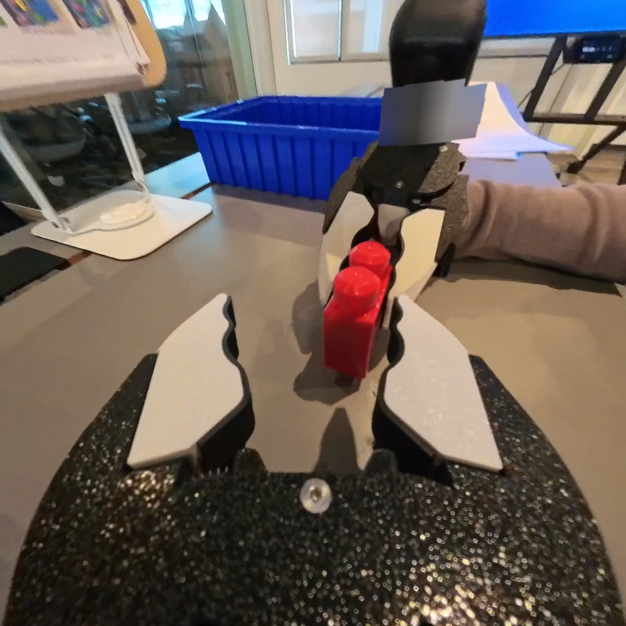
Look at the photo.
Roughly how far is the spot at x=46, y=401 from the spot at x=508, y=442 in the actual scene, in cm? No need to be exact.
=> around 29 centimeters
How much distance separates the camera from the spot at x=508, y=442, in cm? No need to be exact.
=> around 6 centimeters
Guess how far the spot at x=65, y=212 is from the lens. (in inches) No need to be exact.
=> around 17 inches
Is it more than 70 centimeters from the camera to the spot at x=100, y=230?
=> no
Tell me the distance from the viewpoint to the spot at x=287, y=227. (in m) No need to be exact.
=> around 0.38 meters
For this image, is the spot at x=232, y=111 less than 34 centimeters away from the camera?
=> no
